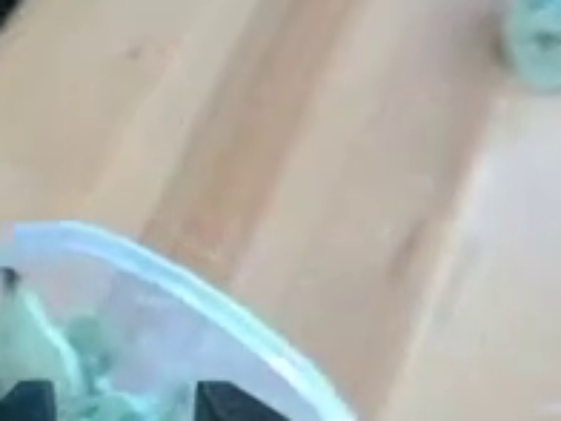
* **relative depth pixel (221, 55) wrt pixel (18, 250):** 4.2 inches
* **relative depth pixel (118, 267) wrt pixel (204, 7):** -4.5 inches
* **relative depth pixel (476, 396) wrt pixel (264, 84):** -1.9 inches
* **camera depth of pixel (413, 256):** 9.5 inches
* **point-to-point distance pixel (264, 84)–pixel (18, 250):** 4.7 inches
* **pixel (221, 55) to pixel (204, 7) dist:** 0.8 inches
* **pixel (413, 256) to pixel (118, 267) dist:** 3.7 inches
